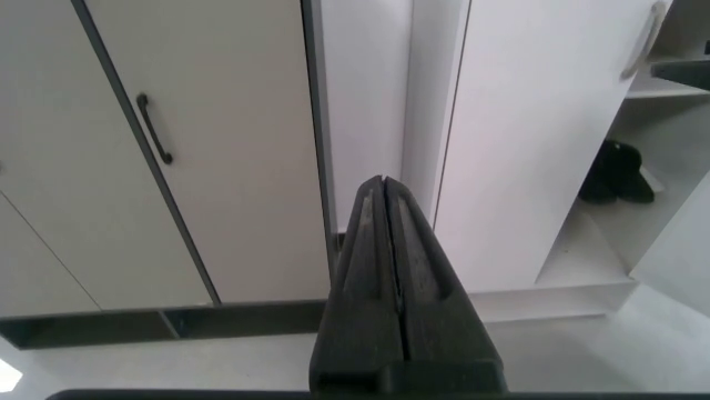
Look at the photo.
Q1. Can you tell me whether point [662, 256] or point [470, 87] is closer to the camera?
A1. Point [470, 87]

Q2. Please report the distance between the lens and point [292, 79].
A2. Approx. 0.383 m

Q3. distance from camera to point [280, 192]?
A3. Approx. 0.473 m

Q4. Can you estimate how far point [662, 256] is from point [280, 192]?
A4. Approx. 0.605 m

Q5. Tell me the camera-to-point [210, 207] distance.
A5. Approx. 0.484 m

